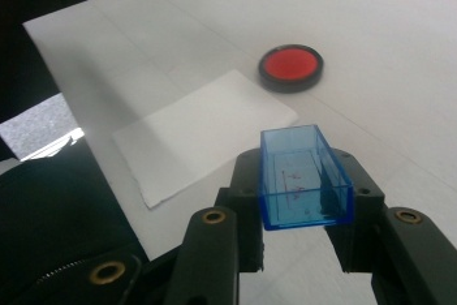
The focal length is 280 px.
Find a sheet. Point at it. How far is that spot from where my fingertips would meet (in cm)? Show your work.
Where the fingertips would meet: at (290, 172), depth ~ 11.2 cm
Sheet: at (203, 134), depth ~ 26.6 cm
Forward = object depth - fingertip depth = 26.6 - 11.2 = 15.4 cm
Right of the fingertips ~ -6.9 cm
Down from the fingertips ~ -2.6 cm
Straight-line distance = sqrt(forward**2 + right**2 + down**2) = sqrt(15.4**2 + (-6.9)**2 + (-2.6)**2) = 17.1 cm
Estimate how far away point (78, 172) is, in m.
0.266
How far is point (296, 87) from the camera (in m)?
0.291
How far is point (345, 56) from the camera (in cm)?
31.6
